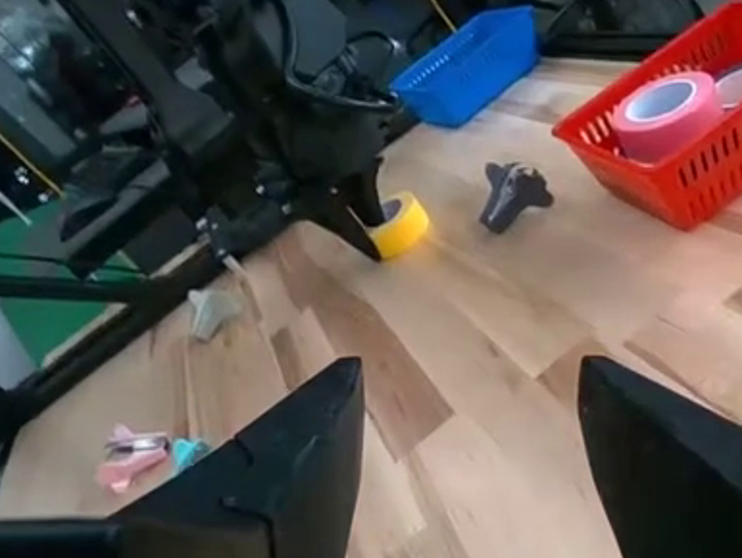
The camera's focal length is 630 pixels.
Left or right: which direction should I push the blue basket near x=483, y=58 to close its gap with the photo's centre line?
left
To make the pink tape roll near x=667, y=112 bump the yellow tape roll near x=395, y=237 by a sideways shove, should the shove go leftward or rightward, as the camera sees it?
leftward
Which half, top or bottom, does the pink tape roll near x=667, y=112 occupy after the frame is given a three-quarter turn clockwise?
top
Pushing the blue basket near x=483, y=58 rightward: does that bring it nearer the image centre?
no
